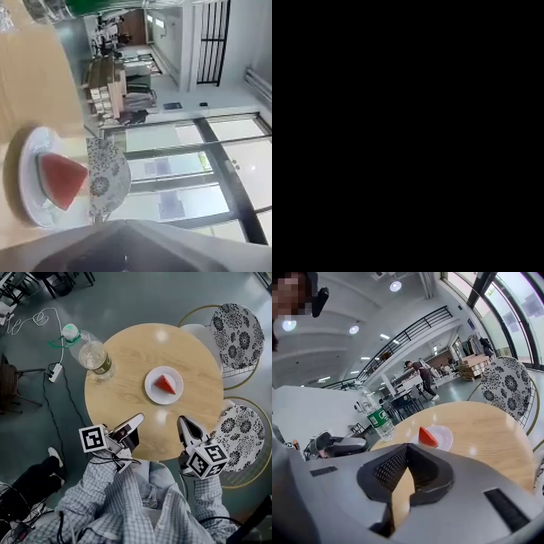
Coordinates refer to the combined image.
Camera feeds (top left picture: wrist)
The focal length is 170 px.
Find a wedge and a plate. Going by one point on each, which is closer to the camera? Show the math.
Wedge: pixel (64, 179), depth ≈ 21.8 cm
Plate: pixel (25, 189), depth ≈ 17.8 cm
Compare the depths: 17.8 < 21.8
Answer: plate
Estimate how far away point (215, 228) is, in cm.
226.3
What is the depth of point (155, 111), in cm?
380.8
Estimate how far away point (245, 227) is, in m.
2.137
